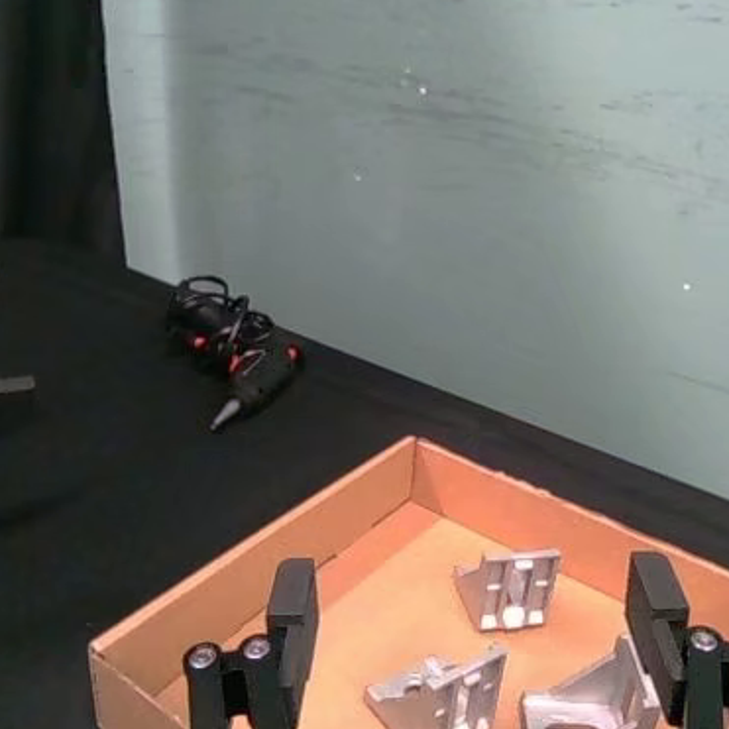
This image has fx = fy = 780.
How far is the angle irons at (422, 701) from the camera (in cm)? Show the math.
True size ≈ 5.0 cm
Edges: (369, 709), (498, 690)
Size in the image = √((498 − 369)² + (709 − 690)²) = 130 px
Depth = focal length × true size / size in the image = 780 × 5.0 / 130 = 30.0 cm
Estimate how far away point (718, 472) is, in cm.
75.2
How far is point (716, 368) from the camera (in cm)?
72.5
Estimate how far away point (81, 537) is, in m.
0.38
